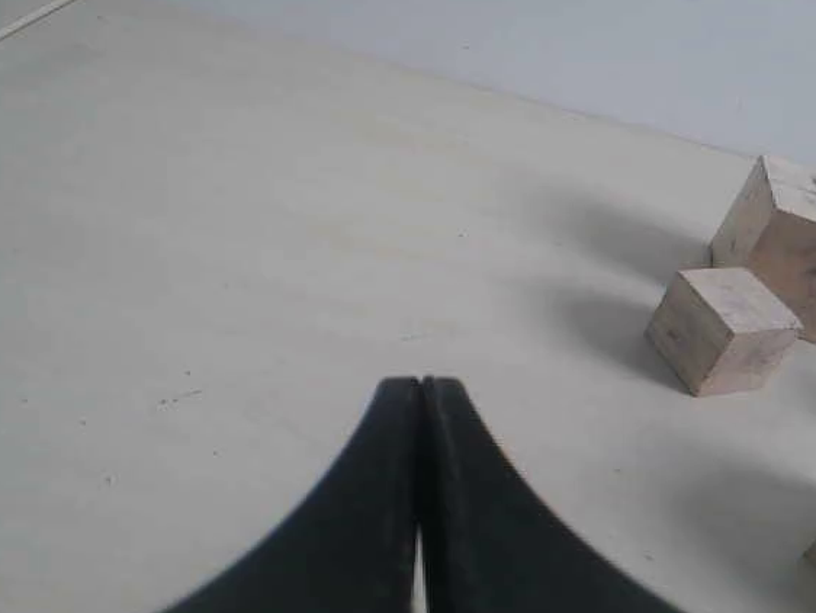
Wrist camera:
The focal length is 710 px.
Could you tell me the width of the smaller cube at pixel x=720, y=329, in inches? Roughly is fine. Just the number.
3
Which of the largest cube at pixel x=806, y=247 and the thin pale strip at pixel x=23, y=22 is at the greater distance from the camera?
thin pale strip
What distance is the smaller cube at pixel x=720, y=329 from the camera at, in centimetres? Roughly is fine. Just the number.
36
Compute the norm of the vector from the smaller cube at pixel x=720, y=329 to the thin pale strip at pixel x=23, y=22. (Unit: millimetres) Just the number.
585
